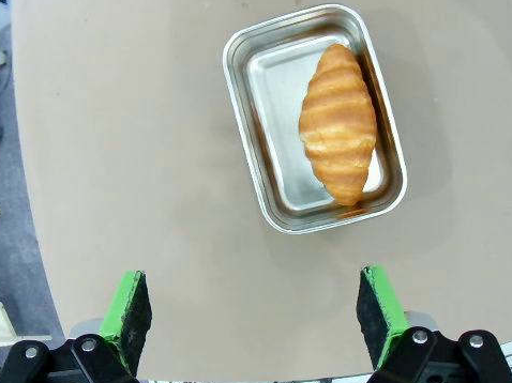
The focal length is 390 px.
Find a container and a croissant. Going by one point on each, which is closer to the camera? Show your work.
Container: pixel (270, 59), depth ≈ 37.2 cm
Croissant: pixel (337, 124), depth ≈ 32.2 cm
Comparison: 32.2 < 37.2
Closer: croissant
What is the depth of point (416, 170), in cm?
35.3
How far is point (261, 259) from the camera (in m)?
0.40
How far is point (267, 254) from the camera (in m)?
0.39
